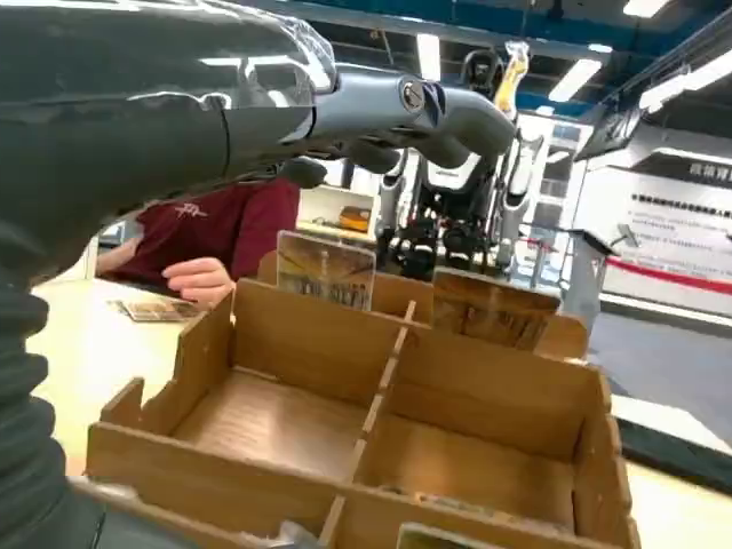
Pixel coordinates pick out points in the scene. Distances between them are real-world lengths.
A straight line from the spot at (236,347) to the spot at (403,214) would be 195 centimetres long.
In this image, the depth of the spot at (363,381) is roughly 26 centimetres.
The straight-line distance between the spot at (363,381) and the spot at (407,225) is 187 centimetres.
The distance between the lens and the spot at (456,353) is 24 centimetres.
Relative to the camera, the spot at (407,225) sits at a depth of 210 centimetres.
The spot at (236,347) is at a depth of 28 centimetres.
